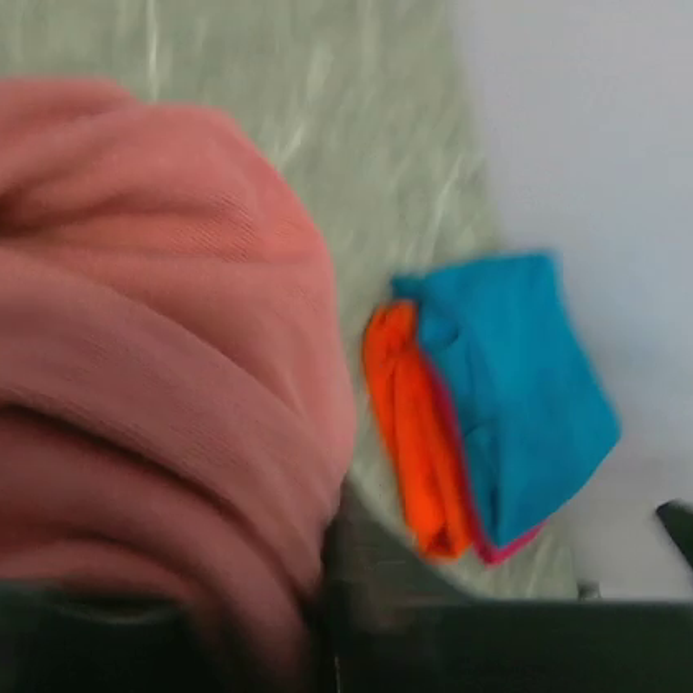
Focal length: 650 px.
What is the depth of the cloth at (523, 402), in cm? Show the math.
Physical size ≈ 22.7 cm
Edges: (470, 263), (562, 504)
Size in pixels = √((562 - 470)² + (504 - 263)²) = 258 px
Depth = focal length × physical size / size in pixels = 650 × 22.7 / 258 = 57.2 cm
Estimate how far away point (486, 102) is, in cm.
67.6
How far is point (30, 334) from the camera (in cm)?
9.1
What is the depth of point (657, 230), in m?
0.593
